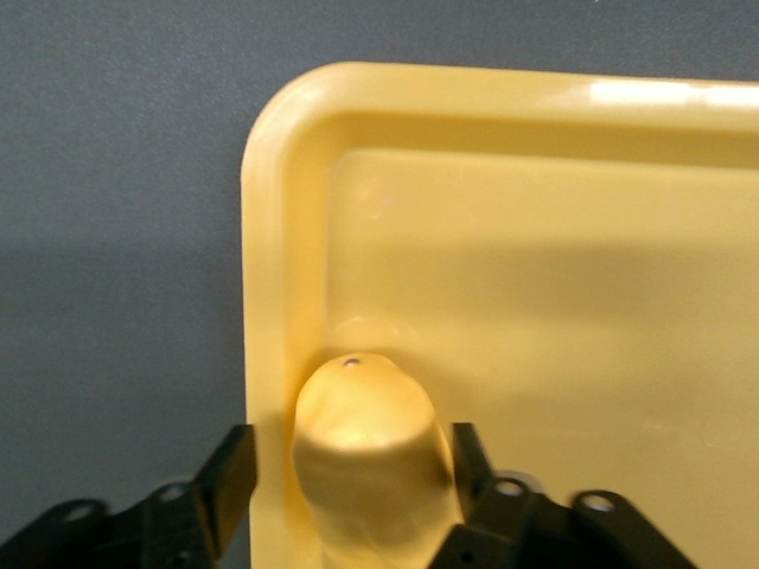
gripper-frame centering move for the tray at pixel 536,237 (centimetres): right by 7.0 and up by 8.1
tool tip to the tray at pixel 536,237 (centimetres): 10.9
